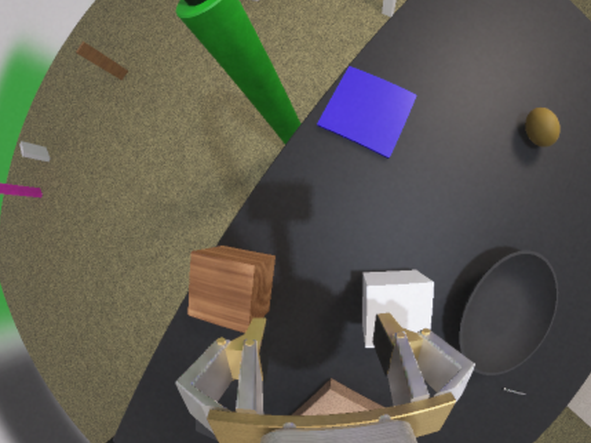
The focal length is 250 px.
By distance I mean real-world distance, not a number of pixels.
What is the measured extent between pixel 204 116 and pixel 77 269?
64.37 inches

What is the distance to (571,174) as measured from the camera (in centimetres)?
16.6

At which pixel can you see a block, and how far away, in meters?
(230,286), 0.184 meters

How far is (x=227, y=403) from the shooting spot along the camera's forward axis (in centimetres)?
24.7

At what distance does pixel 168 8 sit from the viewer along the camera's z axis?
54.10 inches

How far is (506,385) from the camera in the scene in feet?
0.592

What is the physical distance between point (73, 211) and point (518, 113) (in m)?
2.473

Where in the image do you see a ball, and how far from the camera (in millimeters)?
(542, 127), 148 millimeters

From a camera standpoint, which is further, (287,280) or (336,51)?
(336,51)

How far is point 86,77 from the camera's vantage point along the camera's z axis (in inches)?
61.79

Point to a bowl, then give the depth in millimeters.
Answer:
(509, 312), 183 millimeters

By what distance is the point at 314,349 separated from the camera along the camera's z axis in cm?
22.7

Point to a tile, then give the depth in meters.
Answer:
(368,111), 0.213 meters

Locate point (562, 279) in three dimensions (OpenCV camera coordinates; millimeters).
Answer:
(310, 73, 169)

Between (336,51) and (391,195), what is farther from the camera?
(336,51)

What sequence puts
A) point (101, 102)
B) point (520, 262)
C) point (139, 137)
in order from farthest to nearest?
point (101, 102)
point (139, 137)
point (520, 262)

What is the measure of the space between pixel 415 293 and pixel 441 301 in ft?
0.230

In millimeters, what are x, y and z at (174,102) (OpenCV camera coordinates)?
(-750, -714, 1304)

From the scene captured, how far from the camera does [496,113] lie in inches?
7.44

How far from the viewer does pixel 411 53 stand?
0.680 ft

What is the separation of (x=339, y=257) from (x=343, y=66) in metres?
1.222
